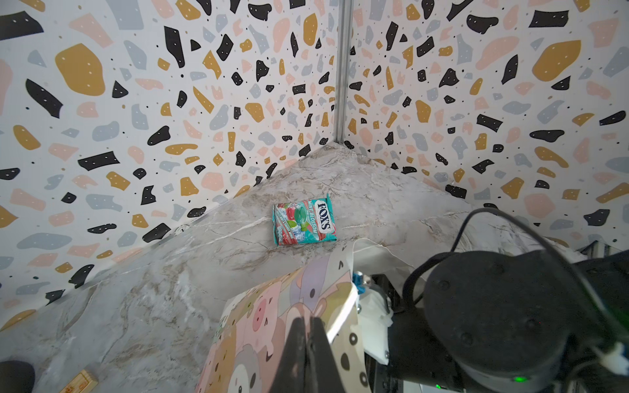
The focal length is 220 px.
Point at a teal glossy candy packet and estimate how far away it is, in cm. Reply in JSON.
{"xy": [304, 218], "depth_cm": 51.6}
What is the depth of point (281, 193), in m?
0.630
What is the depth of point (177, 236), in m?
0.533
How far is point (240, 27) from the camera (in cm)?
47.0
